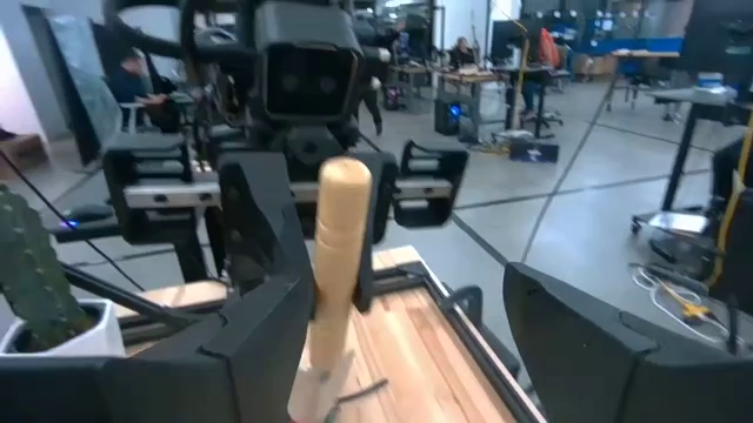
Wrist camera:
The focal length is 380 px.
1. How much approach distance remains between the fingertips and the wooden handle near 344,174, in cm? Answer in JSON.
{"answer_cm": 2.2}
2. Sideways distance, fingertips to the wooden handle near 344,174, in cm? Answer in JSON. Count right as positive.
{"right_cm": -2.0}
